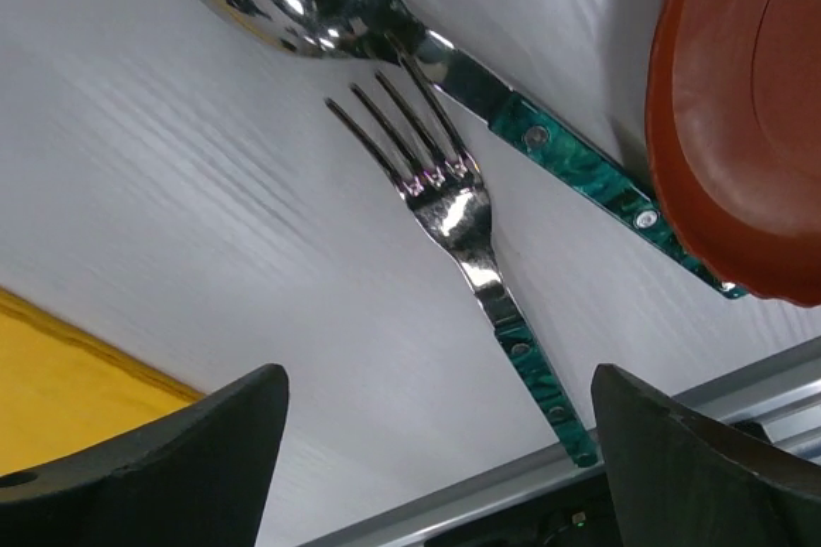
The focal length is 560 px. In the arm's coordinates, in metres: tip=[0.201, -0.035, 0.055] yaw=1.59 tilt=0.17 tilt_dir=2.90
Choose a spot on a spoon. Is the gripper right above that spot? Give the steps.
Spoon: pixel (308, 4)
Going straight down, the gripper lands at: (433, 267)
Gap right in the picture ≈ -0.028 m
Gap up in the picture ≈ 0.082 m
Picture right, in the arm's axes = (cos(yaw), sin(yaw)) = (cos(1.59), sin(1.59)) = (-0.019, 1.000)
Picture up, in the arm's axes = (-sin(yaw), cos(yaw)) = (-1.000, -0.019)
Move = gap right * picture right + gap up * picture up = -0.028 * (-0.019, 1.000) + 0.082 * (-1.000, -0.019) = (-0.081, -0.030) m
New position = tip + move = (0.201, -0.035) + (-0.081, -0.030) = (0.120, -0.065) m
Length of the move = sqrt((-0.081)^2 + (-0.030)^2) = 0.086 m
Lined up (within 0.02 m)? 0.086 >= 0.02, so no
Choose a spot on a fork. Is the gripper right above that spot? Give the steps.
Fork: pixel (444, 191)
Going straight down, the gripper lands at: (433, 267)
Gap right in the picture ≈ 0.003 m
Gap up in the picture ≈ 0.030 m
Picture right, in the arm's axes = (cos(yaw), sin(yaw)) = (cos(1.59), sin(1.59)) = (-0.019, 1.000)
Picture up, in the arm's axes = (-sin(yaw), cos(yaw)) = (-1.000, -0.019)
Move = gap right * picture right + gap up * picture up = 0.003 * (-0.019, 1.000) + 0.030 * (-1.000, -0.019) = (-0.030, 0.002) m
New position = tip + move = (0.201, -0.035) + (-0.030, 0.002) = (0.171, -0.033) m
Length of the move = sqrt((-0.030)^2 + 0.002^2) = 0.030 m
Lined up (within 0.02 m)? 0.030 >= 0.02, so no
